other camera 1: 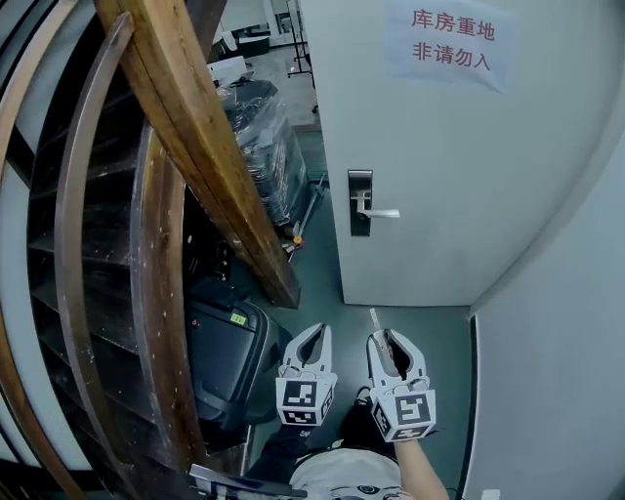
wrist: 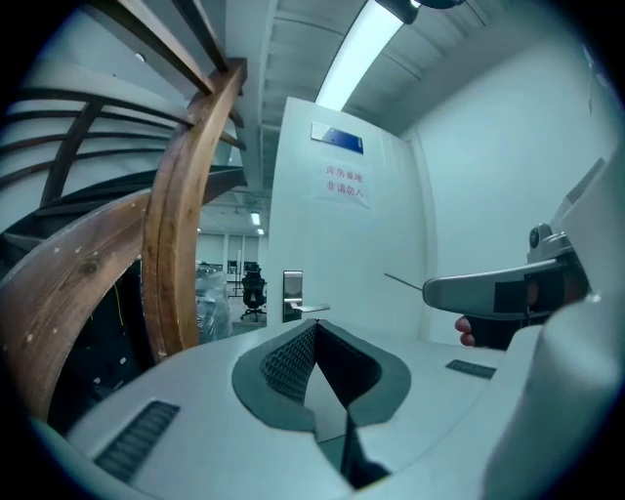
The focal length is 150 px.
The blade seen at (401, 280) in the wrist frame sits 670 millimeters from the camera.
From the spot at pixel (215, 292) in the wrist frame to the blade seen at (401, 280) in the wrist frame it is 1189 millimeters.
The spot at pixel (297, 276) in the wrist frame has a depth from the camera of 518 millimeters.
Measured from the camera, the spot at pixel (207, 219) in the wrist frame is 3267 millimeters away.
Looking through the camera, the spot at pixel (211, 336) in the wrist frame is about 812 millimeters away.
